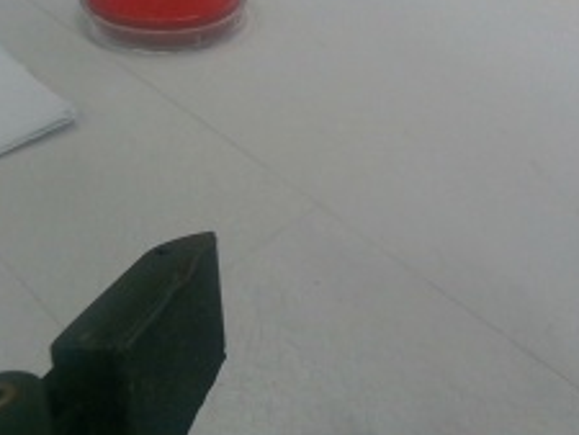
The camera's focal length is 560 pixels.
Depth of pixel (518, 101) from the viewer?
~25.9 cm

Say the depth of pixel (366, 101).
~25.6 cm

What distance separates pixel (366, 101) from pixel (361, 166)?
~4.6 cm

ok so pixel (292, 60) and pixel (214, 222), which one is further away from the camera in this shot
Pixel (292, 60)

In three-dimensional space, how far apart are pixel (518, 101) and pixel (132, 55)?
~18.4 cm

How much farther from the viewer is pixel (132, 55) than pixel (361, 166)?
~5.3 cm

